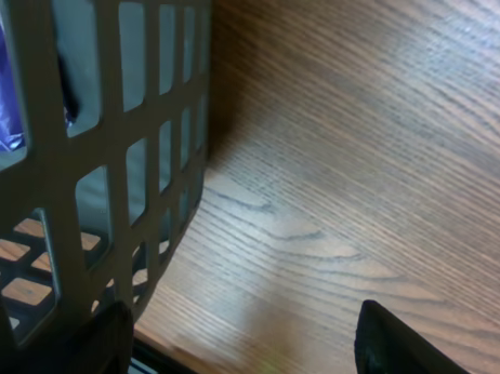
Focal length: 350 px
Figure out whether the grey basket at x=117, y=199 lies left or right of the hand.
Left
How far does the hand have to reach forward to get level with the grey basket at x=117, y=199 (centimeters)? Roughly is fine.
Approx. 3 centimeters
